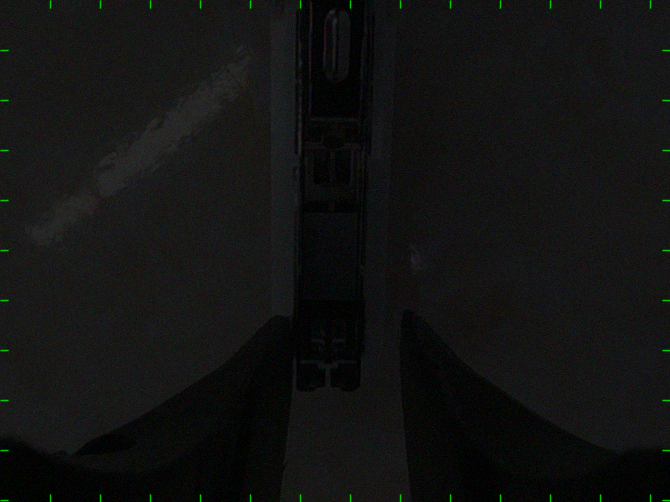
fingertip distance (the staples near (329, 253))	25 millimeters
